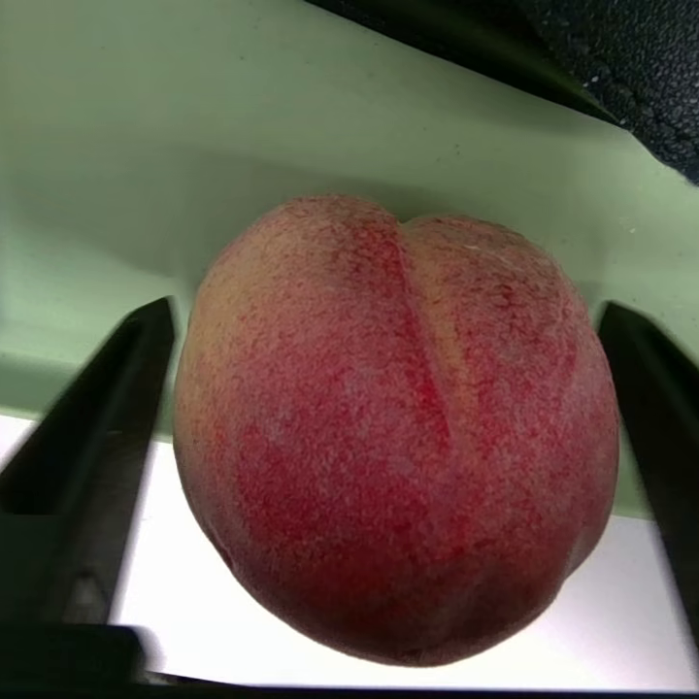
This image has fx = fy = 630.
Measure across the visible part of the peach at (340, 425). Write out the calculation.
True size ≈ 6.0 cm
Endpoints: (174, 395), (617, 475)
Apparent size = √((617 − 174)² + (475 − 395)²) = 450 px
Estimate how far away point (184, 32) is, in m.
0.106
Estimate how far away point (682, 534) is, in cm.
8.6
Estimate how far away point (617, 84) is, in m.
0.071
